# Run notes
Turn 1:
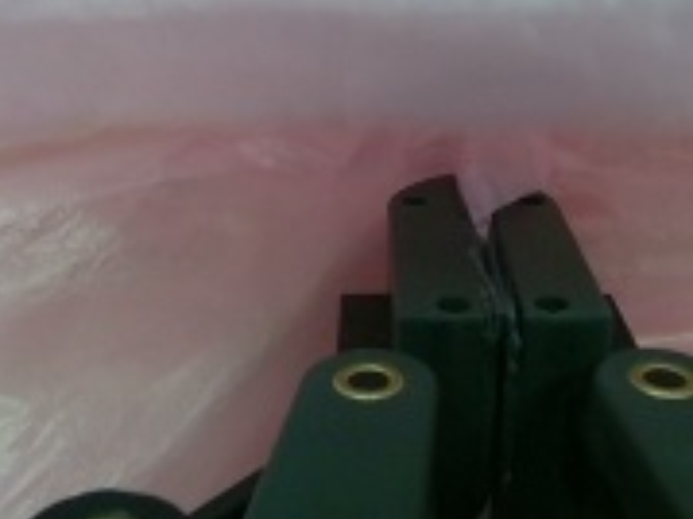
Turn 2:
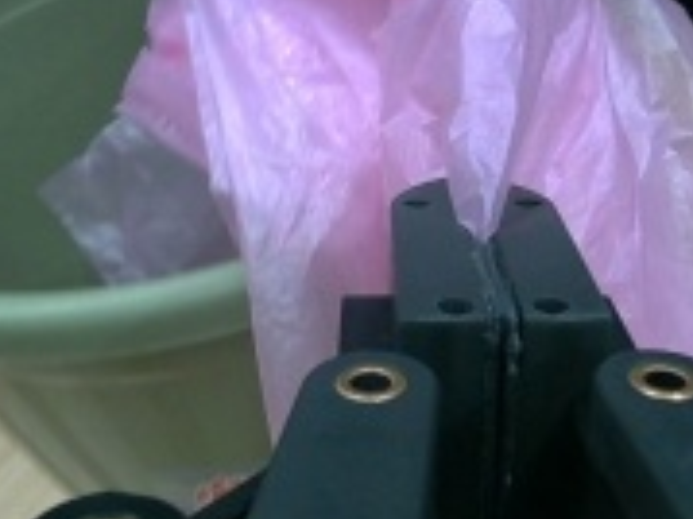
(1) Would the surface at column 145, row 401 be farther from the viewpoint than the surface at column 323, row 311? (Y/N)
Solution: Y.
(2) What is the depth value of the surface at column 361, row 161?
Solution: 13 cm.
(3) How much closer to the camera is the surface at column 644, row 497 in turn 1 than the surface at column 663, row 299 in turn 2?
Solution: 6 cm.
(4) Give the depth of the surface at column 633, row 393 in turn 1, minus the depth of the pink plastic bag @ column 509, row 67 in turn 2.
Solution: -4 cm.
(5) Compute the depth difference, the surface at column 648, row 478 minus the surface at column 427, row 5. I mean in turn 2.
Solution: -6 cm.
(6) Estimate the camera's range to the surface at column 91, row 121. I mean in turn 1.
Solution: 14 cm.
